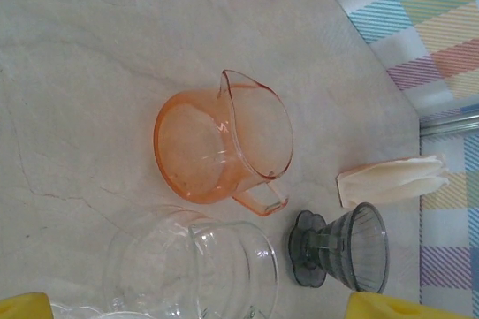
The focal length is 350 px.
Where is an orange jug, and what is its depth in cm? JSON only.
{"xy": [213, 155], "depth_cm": 34.7}
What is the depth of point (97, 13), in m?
0.277
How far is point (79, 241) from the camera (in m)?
0.247
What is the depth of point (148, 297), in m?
0.280
